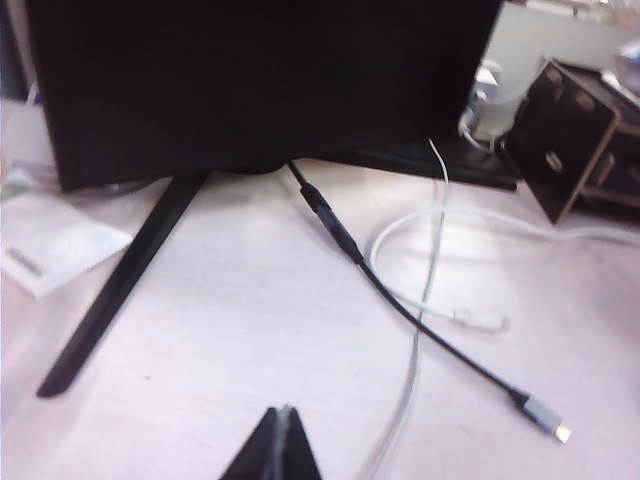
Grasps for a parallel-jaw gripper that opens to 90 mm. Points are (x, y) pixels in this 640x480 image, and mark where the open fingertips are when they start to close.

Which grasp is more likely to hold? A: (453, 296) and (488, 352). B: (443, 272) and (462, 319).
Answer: A

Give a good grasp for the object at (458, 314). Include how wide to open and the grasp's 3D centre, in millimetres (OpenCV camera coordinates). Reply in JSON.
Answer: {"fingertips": [[466, 305], [474, 341]], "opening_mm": 34, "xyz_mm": [98, 57, 316]}

